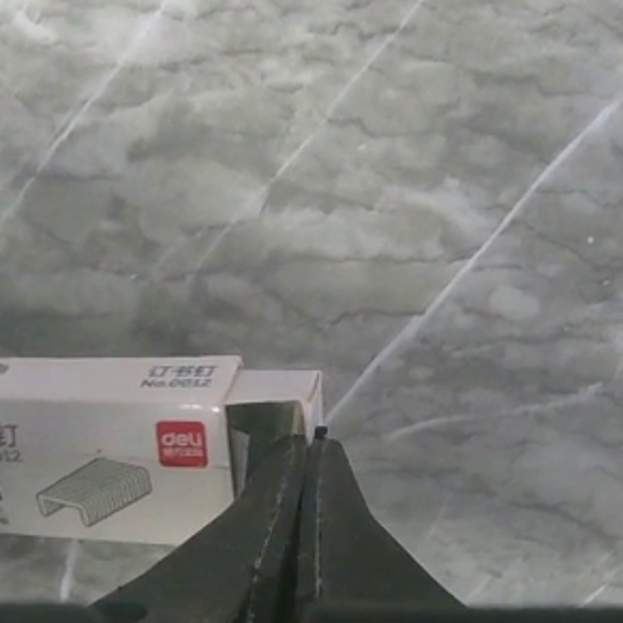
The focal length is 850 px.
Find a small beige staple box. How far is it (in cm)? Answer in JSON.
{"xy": [93, 450], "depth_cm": 14.6}
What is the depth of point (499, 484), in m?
0.18
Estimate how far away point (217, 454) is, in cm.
14.2
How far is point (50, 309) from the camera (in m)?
0.17
